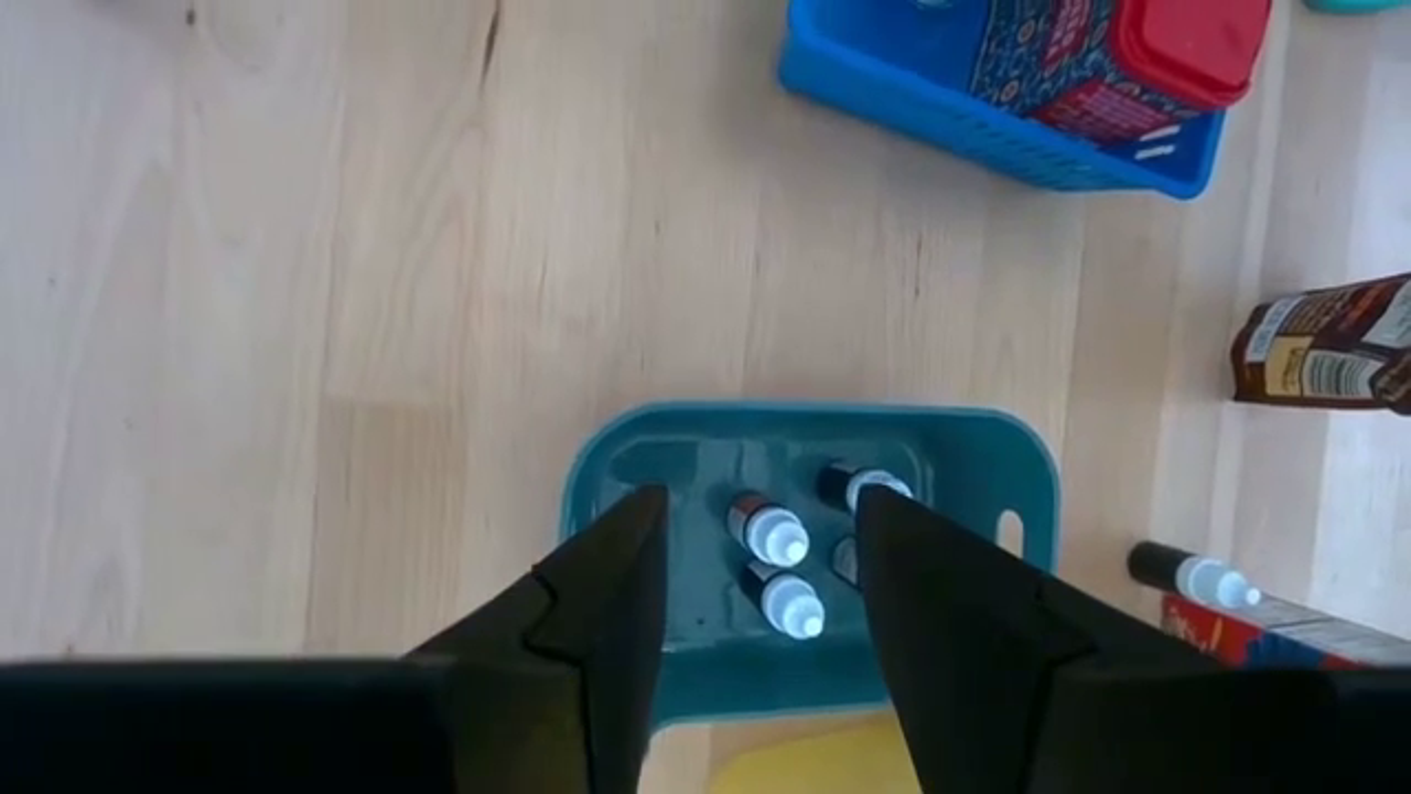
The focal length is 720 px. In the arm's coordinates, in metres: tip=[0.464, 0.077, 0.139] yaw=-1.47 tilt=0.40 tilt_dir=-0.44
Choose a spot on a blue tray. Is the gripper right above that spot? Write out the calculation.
Blue tray: pixel (713, 448)
Where the gripper would land: (645, 441)
Offset right in the picture: about 0.025 m
Offset up in the picture: about -0.003 m
Picture right, in the arm's axes = (cos(yaw), sin(yaw)) = (cos(-1.47), sin(-1.47)) = (0.101, -0.995)
Picture up, in the arm's axes = (-sin(yaw), cos(yaw)) = (0.995, 0.101)
Move = offset right * picture right + offset up * picture up = 0.025 * (0.101, -0.995) + (-0.003) * (0.995, 0.101) = (0.000, -0.025) m
New position = tip + move = (0.464, 0.077) + (0.000, -0.025) = (0.464, 0.052) m
Length of the move = sqrt(0.000^2 + (-0.025)^2) = 0.025 m
Lined up (within 0.02 m)? 0.025 >= 0.02, so no
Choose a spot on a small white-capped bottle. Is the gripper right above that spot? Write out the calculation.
Small white-capped bottle: pixel (766, 528)
Where the gripper would land: (645, 441)
Offset right in the picture: about 0.035 m
Offset up in the picture: about -0.026 m
Picture right, in the arm's axes = (cos(yaw), sin(yaw)) = (cos(-1.47), sin(-1.47)) = (0.101, -0.995)
Picture up, in the arm's axes = (-sin(yaw), cos(yaw)) = (0.995, 0.101)
Move = offset right * picture right + offset up * picture up = 0.035 * (0.101, -0.995) + (-0.026) * (0.995, 0.101) = (-0.022, -0.037) m
New position = tip + move = (0.464, 0.077) + (-0.022, -0.037) = (0.442, 0.040) m
Length of the move = sqrt((-0.022)^2 + (-0.037)^2) = 0.043 m
Lined up (within 0.02 m)? 0.043 >= 0.02, so no
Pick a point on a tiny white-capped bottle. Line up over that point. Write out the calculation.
Tiny white-capped bottle: pixel (841, 475)
Where the gripper would land: (645, 441)
Offset right in the picture: about 0.070 m
Offset up in the picture: about -0.012 m
Picture right, in the arm's axes = (cos(yaw), sin(yaw)) = (cos(-1.47), sin(-1.47)) = (0.101, -0.995)
Picture up, in the arm's axes = (-sin(yaw), cos(yaw)) = (0.995, 0.101)
Move = offset right * picture right + offset up * picture up = 0.070 * (0.101, -0.995) + (-0.012) * (0.995, 0.101) = (-0.005, -0.071) m
New position = tip + move = (0.464, 0.077) + (-0.005, -0.071) = (0.459, 0.006) m
Length of the move = sqrt((-0.005)^2 + (-0.071)^2) = 0.071 m
Already lined up (within 0.02 m)? 0.071 >= 0.02, so no
